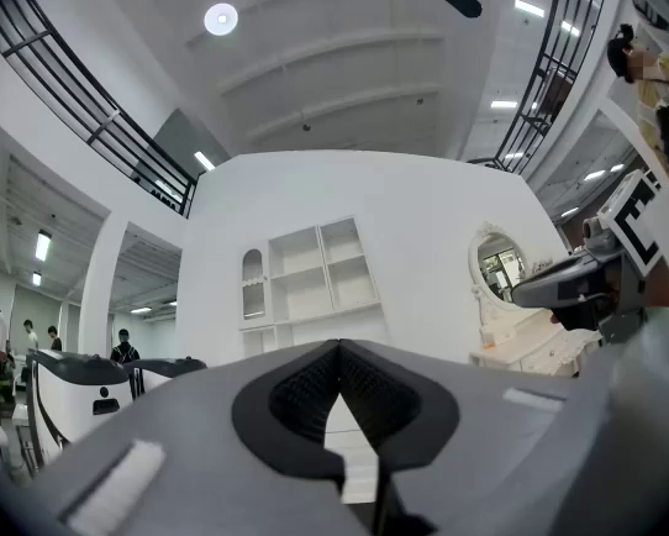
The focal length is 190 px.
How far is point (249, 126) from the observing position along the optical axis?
12.427 feet

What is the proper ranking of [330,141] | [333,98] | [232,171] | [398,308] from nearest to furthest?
[398,308] → [232,171] → [333,98] → [330,141]

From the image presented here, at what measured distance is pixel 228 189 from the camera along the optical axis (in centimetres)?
213.6

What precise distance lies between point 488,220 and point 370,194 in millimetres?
1117

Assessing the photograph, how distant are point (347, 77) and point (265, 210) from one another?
13.534 ft

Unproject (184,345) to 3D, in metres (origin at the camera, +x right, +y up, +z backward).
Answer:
(-1.534, -0.820, -1.578)

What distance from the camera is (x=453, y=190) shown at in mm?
1492

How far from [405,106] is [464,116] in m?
1.875

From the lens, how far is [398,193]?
1.598 m

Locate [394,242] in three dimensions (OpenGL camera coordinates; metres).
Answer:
(0.486, 0.202, -1.456)

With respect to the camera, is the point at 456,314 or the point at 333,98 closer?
the point at 456,314

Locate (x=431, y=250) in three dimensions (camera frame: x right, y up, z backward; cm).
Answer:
(77.2, 13.4, -137.3)

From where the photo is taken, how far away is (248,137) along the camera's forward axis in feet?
13.380

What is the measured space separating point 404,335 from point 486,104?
20.942ft

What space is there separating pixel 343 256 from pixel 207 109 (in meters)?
4.349

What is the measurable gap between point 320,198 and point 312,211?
0.168 meters

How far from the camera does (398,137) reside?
435.3cm

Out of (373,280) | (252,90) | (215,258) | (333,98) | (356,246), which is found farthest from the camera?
(333,98)

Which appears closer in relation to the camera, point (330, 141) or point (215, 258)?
point (215, 258)

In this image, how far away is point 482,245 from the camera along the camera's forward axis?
4.138ft

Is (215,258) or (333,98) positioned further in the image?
(333,98)

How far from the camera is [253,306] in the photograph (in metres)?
1.247

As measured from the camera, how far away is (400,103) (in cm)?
366.4
